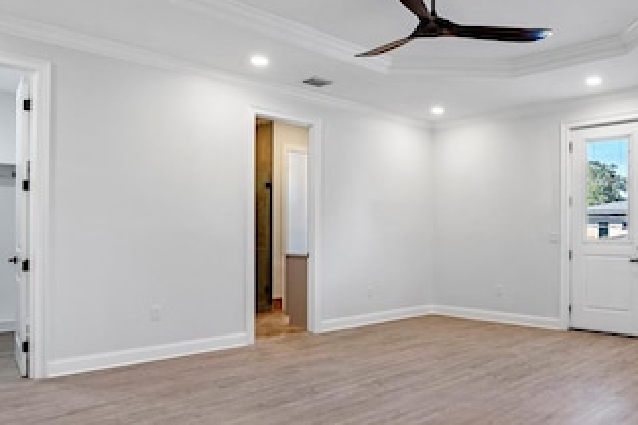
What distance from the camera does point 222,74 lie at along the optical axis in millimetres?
5611

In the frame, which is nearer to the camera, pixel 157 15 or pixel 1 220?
pixel 157 15

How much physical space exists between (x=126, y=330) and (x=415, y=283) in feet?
12.0

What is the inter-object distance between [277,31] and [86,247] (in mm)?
2336

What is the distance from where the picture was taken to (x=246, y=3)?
4.31 m

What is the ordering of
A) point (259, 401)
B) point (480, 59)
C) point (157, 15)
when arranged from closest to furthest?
point (259, 401) → point (157, 15) → point (480, 59)

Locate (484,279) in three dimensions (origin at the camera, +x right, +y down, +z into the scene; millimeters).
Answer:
(2186, 881, 6698)

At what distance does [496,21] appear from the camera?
4259 millimetres

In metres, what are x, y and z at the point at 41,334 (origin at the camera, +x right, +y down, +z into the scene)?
(-2.04, 0.95, 4.62)

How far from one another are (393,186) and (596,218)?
259 cm

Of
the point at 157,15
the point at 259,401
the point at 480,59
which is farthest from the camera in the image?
the point at 480,59

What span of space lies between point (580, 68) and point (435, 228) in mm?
3173

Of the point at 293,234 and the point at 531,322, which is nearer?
the point at 531,322

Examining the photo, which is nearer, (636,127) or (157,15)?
(157,15)

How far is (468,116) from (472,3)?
3.09 meters

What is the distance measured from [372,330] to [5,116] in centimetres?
497

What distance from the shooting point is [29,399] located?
13.3 feet

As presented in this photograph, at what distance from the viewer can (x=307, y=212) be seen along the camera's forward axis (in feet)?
21.3

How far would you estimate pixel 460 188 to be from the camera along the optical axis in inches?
278

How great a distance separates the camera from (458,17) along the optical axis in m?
4.27

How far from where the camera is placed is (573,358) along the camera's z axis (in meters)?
4.38

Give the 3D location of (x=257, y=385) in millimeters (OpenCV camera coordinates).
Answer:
(-417, 1291, 4110)

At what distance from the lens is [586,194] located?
567cm
